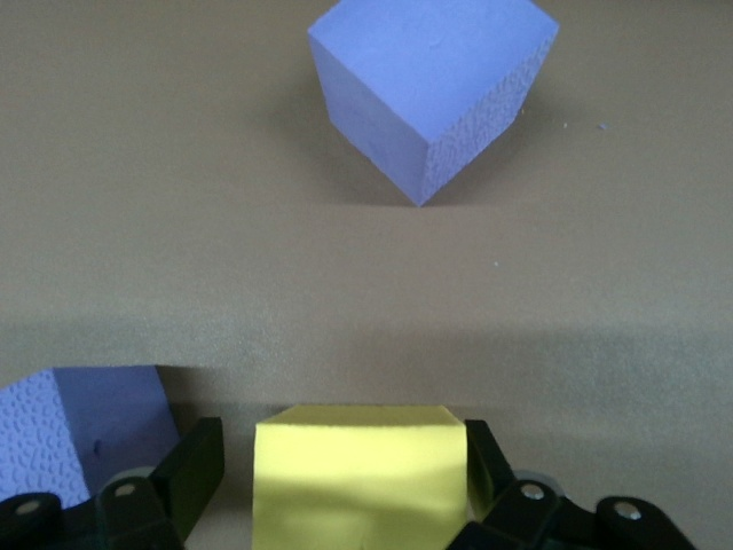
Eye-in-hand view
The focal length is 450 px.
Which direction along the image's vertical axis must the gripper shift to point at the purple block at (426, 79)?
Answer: up
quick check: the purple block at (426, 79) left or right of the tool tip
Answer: right
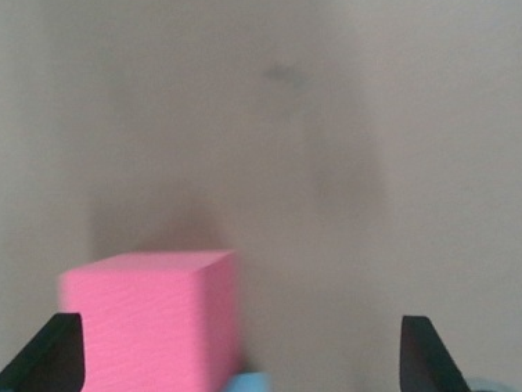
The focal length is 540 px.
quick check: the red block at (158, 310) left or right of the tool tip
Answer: left
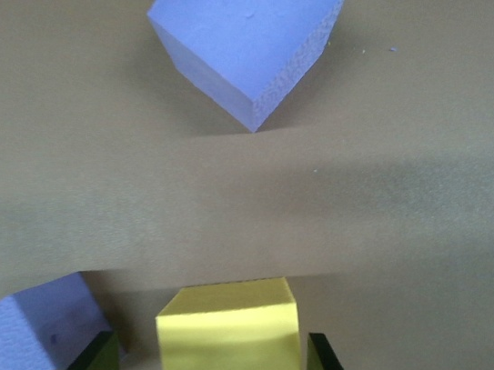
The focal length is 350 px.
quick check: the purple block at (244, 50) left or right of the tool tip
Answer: right
